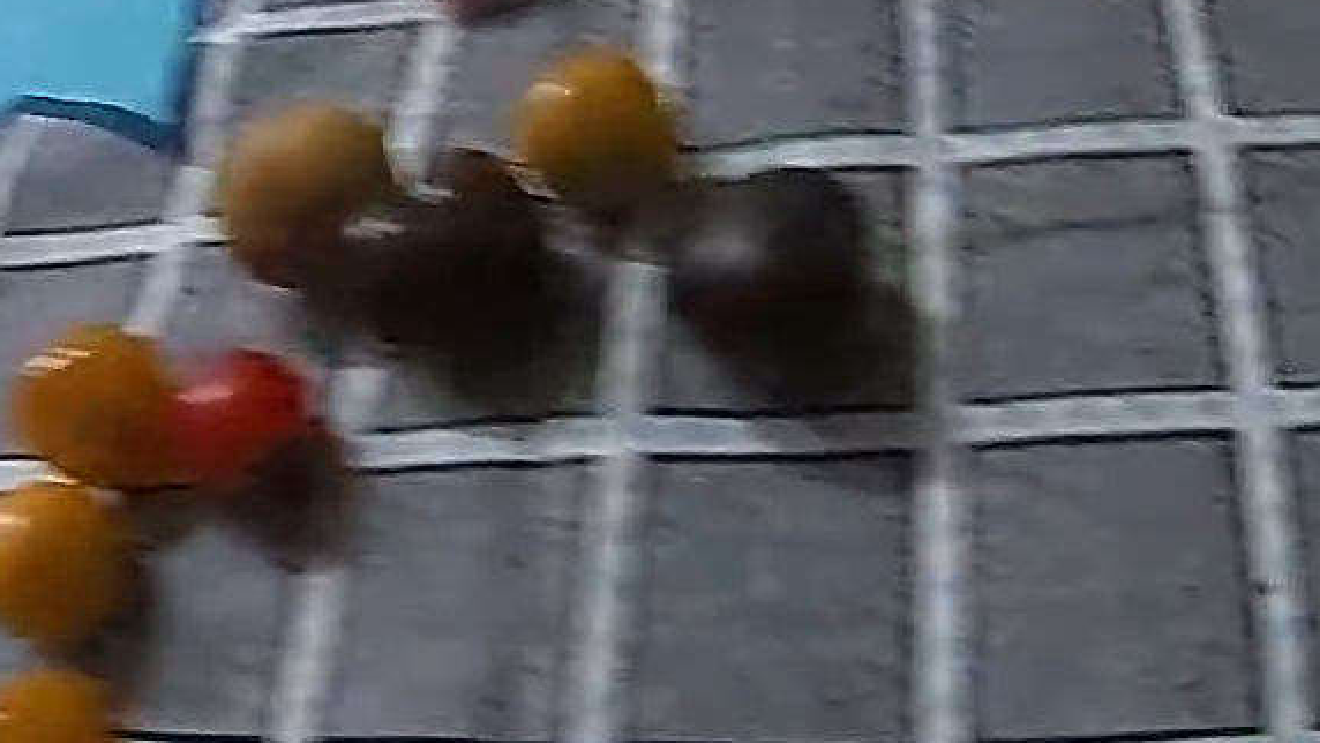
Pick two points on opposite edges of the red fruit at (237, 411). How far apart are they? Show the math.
True span ≈ 2.0 cm
Edge pixels: (175, 460), (296, 367)
Apparent span = √((296 − 175)² + (460 − 367)²) = 153 px
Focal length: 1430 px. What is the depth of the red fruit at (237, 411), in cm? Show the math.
Depth = focal length × true span / apparent span = 1430 × 2.0 / 153 = 18.7 cm
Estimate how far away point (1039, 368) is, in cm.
16.9
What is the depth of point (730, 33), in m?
0.208
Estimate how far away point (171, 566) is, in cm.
18.8
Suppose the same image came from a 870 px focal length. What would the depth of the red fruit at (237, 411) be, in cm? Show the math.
Depth = focal length × true span / apparent span = 870 × 2.0 / 153 = 11.4 cm
